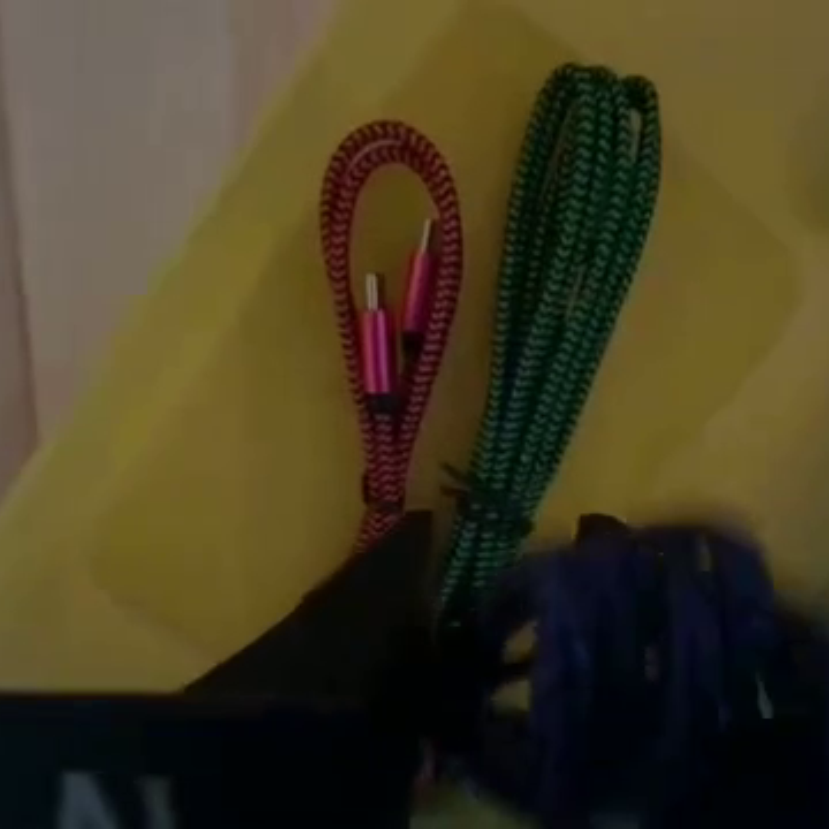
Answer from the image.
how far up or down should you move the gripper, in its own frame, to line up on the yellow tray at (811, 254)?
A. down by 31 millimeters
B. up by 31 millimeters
B
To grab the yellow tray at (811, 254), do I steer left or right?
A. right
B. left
A
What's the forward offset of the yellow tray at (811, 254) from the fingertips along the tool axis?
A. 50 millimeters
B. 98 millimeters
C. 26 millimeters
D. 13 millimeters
B
